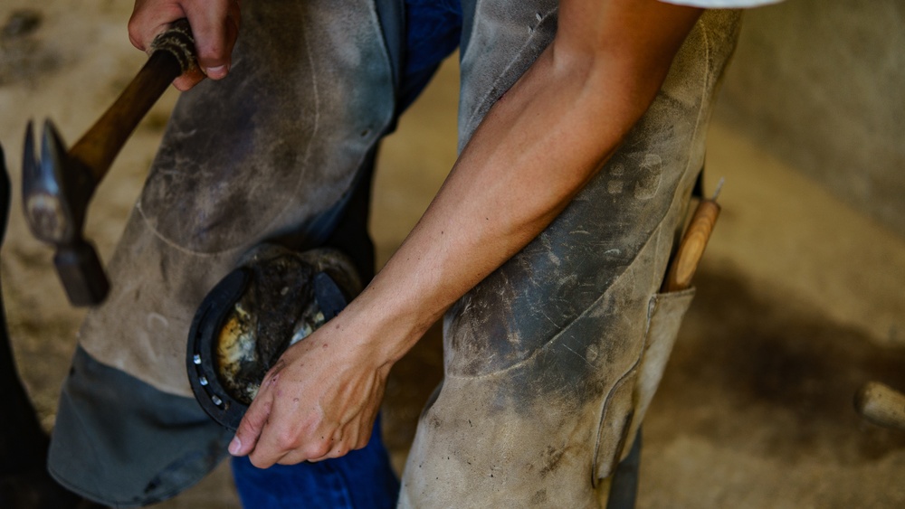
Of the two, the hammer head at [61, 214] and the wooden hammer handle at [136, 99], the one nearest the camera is the hammer head.
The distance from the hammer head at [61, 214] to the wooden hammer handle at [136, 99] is 18 cm.
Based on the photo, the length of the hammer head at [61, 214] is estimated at 12 cm.
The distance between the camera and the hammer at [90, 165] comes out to 89 cm.
